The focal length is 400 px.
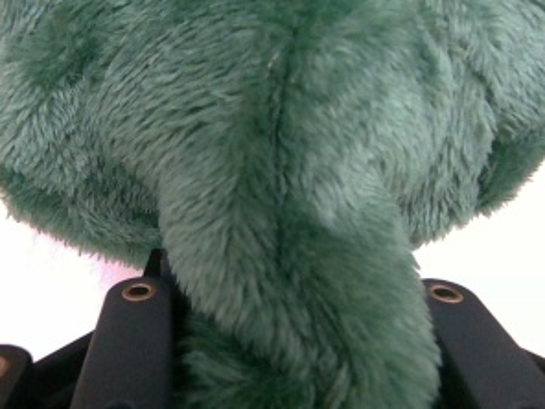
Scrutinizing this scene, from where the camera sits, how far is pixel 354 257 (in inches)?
2.69

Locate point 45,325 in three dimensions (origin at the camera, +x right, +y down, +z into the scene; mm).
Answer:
(-66, 35, 109)

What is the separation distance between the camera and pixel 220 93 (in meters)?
0.07

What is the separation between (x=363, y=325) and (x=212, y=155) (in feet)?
0.12

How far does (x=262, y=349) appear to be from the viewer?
0.219 ft

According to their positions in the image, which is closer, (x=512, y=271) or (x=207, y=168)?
(x=207, y=168)

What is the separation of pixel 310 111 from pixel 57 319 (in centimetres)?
9.1

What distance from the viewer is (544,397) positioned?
56 mm

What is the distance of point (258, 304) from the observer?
0.224 feet

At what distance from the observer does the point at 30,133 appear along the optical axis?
78 millimetres

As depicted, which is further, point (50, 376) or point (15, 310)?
point (15, 310)

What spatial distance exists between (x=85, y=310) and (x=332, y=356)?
7.6 centimetres

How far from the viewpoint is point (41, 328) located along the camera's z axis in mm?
109

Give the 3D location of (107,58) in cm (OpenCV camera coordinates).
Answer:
(-3.2, -2.9, 7.5)

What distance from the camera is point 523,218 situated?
137 mm

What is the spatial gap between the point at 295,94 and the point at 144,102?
2.9cm

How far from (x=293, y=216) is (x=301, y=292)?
13 mm

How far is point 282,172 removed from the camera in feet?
0.23

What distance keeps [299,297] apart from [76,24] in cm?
6.7

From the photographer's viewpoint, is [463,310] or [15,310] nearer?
[463,310]

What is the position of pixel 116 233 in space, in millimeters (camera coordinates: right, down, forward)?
(-36, 7, 90)
